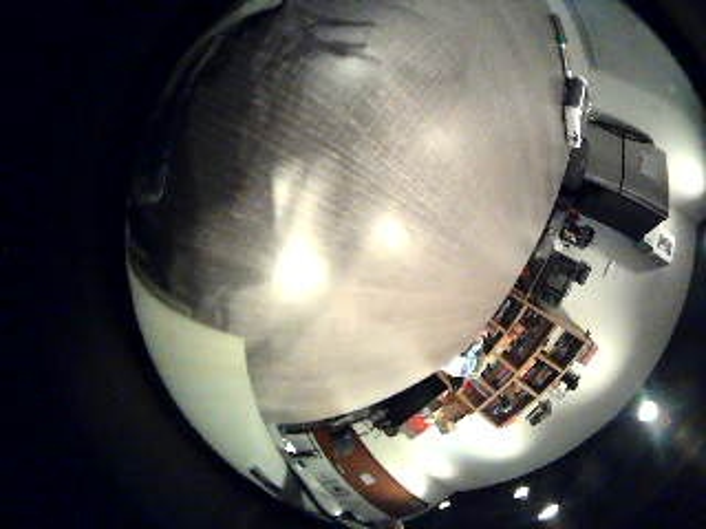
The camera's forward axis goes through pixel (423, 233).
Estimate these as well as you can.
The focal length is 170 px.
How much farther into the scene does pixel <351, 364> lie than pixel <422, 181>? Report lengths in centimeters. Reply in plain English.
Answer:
The distance from the camera to pixel <351, 364> minus the distance to pixel <422, 181> comes out to 2.8 cm.
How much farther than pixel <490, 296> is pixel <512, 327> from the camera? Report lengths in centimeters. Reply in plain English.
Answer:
The difference in camera distance, pixel <512, 327> minus pixel <490, 296>, is 116.4 cm.
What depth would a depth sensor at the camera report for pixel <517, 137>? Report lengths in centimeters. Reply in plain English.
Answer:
The depth of pixel <517, 137> is 15.0 cm.
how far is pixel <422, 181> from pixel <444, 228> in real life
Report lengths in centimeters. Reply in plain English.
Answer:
Straight-line distance, pixel <444, 228> to pixel <422, 181>: 4.5 cm.
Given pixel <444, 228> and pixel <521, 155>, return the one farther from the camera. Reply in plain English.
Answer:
Ranking pixel <444, 228> and pixel <521, 155> by depth, the farther comes out as pixel <521, 155>.
